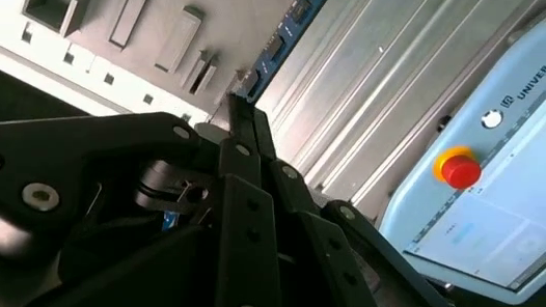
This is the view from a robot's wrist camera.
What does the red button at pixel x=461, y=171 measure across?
3 cm
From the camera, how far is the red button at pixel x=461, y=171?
35 cm
